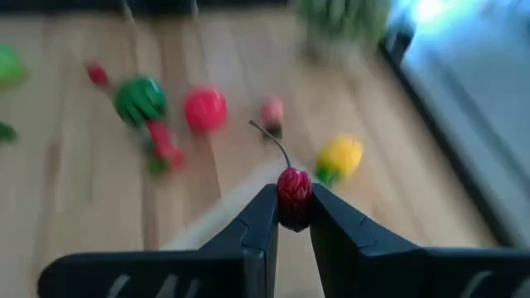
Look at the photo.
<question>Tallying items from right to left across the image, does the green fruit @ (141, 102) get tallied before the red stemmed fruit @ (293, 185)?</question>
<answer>no</answer>
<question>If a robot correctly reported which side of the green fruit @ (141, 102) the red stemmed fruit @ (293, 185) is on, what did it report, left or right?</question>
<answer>right</answer>
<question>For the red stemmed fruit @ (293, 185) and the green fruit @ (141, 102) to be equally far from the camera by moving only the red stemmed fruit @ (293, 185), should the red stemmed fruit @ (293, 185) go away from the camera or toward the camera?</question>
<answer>away from the camera</answer>
